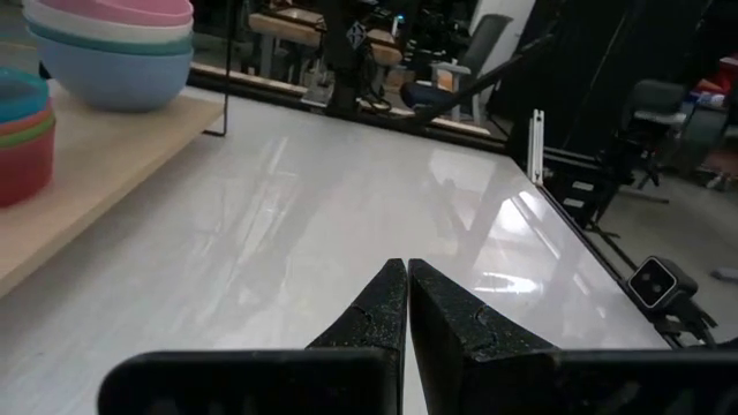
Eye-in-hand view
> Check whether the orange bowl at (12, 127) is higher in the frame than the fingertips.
Yes
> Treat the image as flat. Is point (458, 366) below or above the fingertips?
Below
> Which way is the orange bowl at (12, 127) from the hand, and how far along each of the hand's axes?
Left by 23.1 centimeters, then up by 2.6 centimeters, then forward by 13.3 centimeters
